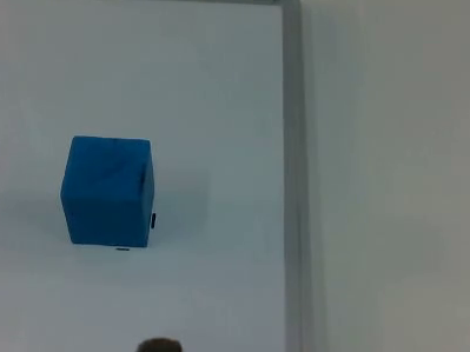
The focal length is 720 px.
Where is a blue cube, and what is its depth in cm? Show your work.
Position in the image: (107, 191)
Endpoints: (107, 138), (107, 245)
Apparent size = 245 - 138 = 107 px
Physical size: about 6.8 cm
Depth = focal length * physical size / apparent size = 720 * 6.8 / 107 = 45.8 cm
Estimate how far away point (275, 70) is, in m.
0.576
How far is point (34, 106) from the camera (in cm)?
54.6
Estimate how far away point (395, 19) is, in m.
0.623
